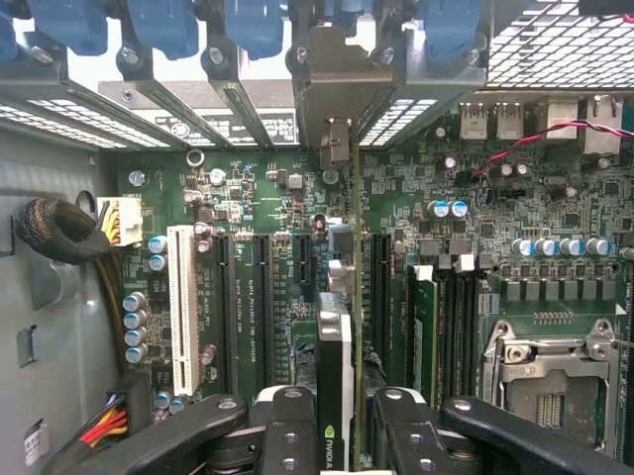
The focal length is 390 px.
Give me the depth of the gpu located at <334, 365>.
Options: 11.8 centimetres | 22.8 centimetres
11.8 centimetres
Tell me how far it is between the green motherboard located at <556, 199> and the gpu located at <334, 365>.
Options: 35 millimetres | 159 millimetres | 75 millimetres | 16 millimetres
159 millimetres
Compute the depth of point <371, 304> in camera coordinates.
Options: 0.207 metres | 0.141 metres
0.207 metres
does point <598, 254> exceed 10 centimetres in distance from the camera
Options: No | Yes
Yes
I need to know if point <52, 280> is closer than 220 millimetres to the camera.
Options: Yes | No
Yes
